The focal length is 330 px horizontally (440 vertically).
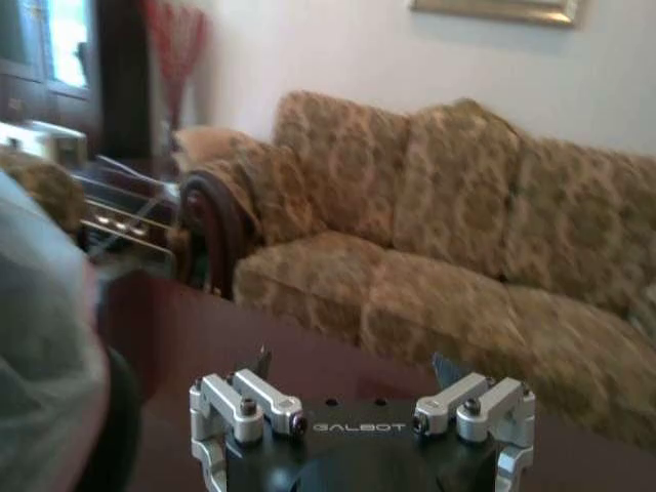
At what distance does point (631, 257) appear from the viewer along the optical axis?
1405 millimetres

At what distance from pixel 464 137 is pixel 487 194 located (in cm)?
23.1

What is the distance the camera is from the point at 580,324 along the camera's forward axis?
1.253 m

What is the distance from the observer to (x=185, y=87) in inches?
86.56

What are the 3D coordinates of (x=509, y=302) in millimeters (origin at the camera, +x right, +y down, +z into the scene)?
(753, 162, 1389)

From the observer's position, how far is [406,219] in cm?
169.0

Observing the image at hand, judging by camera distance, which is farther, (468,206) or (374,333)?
(468,206)

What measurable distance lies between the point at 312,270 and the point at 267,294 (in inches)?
7.47

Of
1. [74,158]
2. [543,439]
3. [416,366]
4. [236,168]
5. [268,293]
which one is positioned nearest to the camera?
[543,439]

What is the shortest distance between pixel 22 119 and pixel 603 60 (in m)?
3.602

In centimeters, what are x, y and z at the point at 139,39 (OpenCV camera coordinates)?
(-130.9, -109.3, 228.0)

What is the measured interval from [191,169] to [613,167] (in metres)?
1.810

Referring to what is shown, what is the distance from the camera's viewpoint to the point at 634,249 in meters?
1.400

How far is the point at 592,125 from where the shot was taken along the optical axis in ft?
5.461

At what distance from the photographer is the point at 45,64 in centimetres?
219.5

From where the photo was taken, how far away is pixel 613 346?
1.129m

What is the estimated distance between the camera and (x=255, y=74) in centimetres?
217.4

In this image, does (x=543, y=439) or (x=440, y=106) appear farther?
(x=440, y=106)

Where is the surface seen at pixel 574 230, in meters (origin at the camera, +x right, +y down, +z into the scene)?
(1.080, -0.070, 1.460)

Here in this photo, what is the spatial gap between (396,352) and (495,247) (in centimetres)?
75.7

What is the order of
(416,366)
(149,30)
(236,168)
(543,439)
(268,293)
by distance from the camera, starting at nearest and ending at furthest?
1. (543,439)
2. (416,366)
3. (268,293)
4. (236,168)
5. (149,30)

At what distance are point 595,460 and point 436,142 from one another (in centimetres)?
122.8

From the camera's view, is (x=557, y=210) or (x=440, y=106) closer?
(x=557, y=210)
